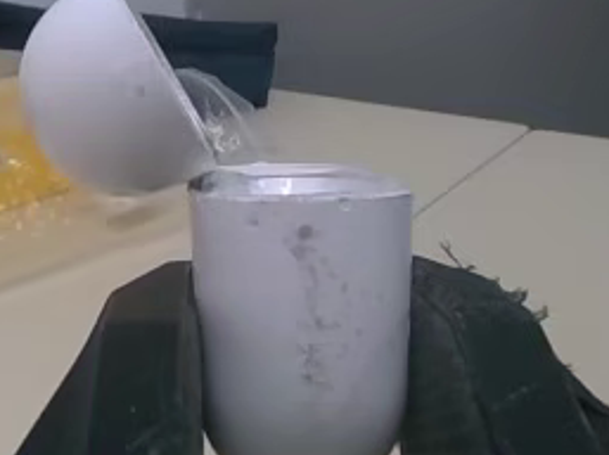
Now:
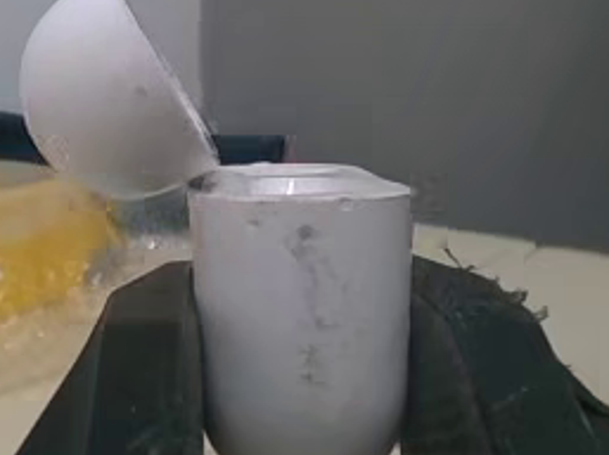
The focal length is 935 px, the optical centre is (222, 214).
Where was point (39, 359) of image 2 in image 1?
[59, 244]
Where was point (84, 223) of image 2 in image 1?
hidden
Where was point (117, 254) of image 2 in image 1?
hidden
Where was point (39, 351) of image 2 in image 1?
[58, 237]
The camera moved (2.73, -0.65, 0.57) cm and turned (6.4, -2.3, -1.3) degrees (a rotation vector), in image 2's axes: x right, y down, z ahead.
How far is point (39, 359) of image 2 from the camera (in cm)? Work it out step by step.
In image 1: (59, 244)
Lens distortion: small
Without the rotation = (59, 244) rotated by (-6.4, 2.3, 1.3) degrees = (94, 346)
Shift in x = 94 - 39 = 55 px
Pixels from centre = 94 - 222 = -128 px
Depth = (focal length * move right - pixels from centre * move ahead) / shift = (935 * 2.73 - (-128) * 0.57) / 55 = (2552.55 - (-72.96)) / 55 = 2625.51 / 55 = 47.7 cm
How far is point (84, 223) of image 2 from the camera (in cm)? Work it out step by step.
In image 1: hidden, so can't triangulate
Estimated depth ~ 54.1 cm
